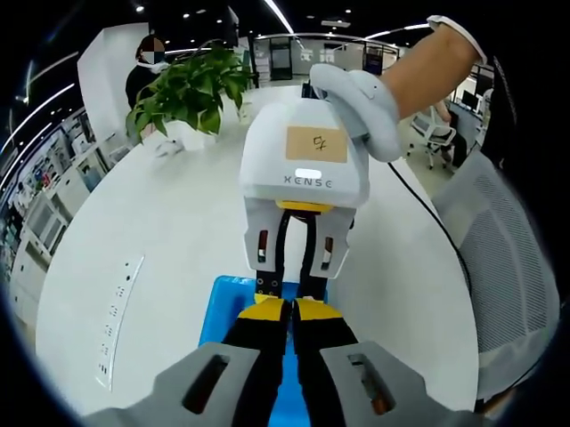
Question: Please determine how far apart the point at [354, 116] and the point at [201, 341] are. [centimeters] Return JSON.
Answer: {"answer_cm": 21.7}

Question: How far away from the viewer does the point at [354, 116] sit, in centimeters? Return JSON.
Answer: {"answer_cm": 7.5}

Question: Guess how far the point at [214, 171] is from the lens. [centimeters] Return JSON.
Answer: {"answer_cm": 43.6}

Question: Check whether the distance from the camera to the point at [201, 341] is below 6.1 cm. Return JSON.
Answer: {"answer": false}

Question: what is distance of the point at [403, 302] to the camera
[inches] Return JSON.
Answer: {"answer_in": 7.9}

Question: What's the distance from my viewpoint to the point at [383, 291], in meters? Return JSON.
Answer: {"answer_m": 0.218}

